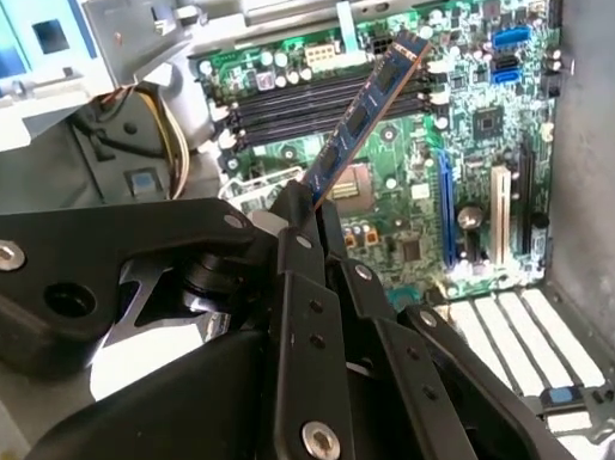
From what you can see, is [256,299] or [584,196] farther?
[584,196]

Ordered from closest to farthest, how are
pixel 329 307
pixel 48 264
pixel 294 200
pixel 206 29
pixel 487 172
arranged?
pixel 48 264, pixel 329 307, pixel 294 200, pixel 206 29, pixel 487 172

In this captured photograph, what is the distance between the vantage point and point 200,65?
0.322 meters

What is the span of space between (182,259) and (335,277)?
40 mm

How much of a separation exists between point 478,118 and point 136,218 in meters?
0.311

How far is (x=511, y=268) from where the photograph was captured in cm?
41.5

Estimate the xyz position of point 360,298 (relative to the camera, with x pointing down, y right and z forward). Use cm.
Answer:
(1.6, 1.2, 11.1)

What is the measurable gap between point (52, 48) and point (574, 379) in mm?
368

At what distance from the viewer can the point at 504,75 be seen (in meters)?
0.327

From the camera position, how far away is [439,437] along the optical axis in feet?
0.239

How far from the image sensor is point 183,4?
31.6cm

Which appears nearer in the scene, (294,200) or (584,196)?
(294,200)

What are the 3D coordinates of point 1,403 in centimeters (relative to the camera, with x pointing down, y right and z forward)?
(2.3, -4.0, 6.0)

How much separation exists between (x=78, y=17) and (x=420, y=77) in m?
0.224

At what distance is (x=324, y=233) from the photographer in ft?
0.445

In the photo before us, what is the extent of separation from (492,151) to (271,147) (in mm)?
167

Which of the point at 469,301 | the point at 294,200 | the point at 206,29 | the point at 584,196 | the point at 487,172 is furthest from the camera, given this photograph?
the point at 469,301

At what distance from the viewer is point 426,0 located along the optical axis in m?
0.317

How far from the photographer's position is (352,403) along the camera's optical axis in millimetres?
82

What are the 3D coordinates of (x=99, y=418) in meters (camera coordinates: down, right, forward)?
(0.024, -0.026, 0.058)

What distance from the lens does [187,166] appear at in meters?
0.351

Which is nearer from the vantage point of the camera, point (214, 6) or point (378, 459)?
point (378, 459)

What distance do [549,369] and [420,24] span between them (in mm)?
259
